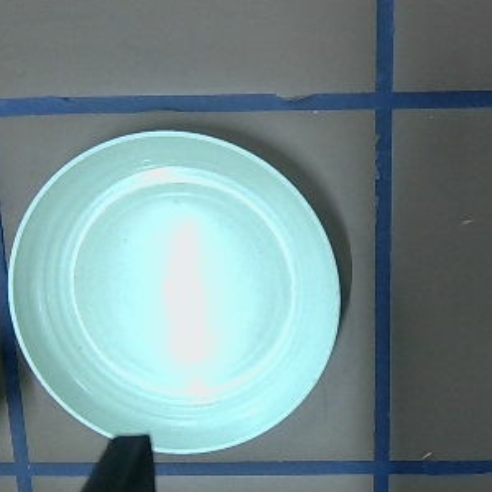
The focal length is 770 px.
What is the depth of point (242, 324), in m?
0.477
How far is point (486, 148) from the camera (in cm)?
45.8
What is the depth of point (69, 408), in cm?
47.0
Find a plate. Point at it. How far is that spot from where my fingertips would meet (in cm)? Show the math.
Where the fingertips would meet: at (384, 449), depth: about 15.9 cm
Plate: at (175, 290), depth: about 47.4 cm
Forward = object depth - fingertip depth = 47.4 - 15.9 = 31.5 cm
Right of the fingertips: about -10.6 cm
Down from the fingertips: about -2.1 cm
Distance = sqrt(forward^2 + right^2 + down^2) = sqrt(31.5^2 + (-10.6)^2 + (-2.1)^2) = 33.3 cm
